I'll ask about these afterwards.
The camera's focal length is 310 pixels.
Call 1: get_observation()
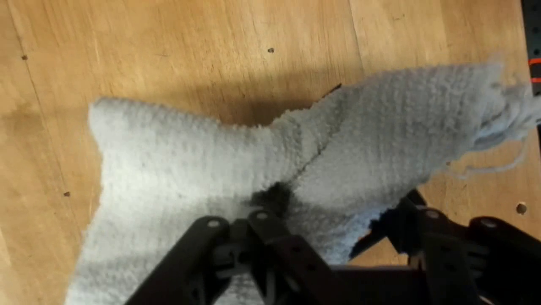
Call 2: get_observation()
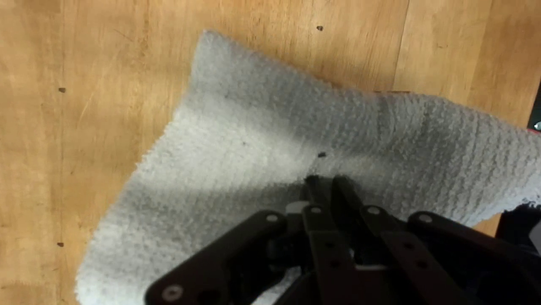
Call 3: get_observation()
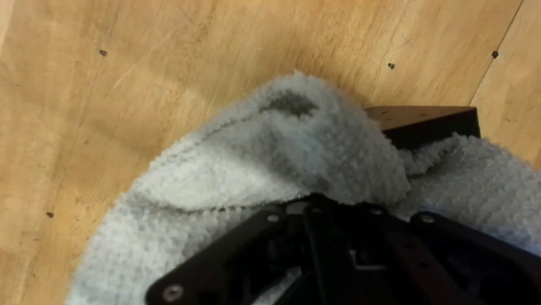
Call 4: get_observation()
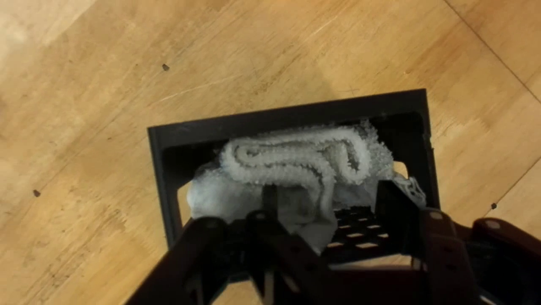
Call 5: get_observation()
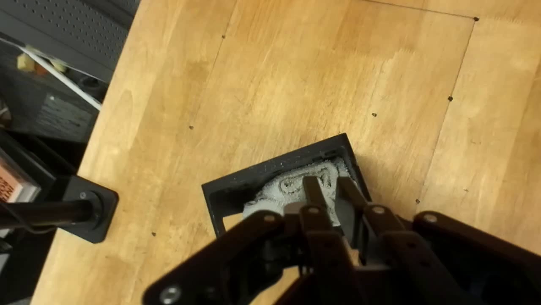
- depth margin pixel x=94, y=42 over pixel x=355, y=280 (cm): 102.3
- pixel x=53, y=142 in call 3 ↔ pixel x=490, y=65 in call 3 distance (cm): 38.7
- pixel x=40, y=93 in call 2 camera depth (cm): 28.8
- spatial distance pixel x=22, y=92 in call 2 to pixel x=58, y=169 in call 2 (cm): 7.7
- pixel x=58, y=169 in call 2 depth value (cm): 30.1
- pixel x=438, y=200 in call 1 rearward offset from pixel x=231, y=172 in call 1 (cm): 15.4
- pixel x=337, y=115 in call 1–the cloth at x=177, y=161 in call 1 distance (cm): 7.6
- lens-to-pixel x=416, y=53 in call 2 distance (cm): 29.3
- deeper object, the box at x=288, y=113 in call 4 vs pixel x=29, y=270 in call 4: pixel x=29, y=270 in call 4
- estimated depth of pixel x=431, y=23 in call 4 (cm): 28.8
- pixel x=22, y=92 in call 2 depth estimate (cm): 28.7
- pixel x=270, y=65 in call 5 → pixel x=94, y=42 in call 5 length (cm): 96.7
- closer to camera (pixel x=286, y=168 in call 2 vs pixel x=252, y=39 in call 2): pixel x=286, y=168 in call 2
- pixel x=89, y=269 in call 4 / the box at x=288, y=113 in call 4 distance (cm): 24.3
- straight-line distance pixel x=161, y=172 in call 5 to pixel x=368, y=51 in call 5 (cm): 32.2
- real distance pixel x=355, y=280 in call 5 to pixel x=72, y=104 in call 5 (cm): 182.7
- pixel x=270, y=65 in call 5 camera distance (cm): 42.1
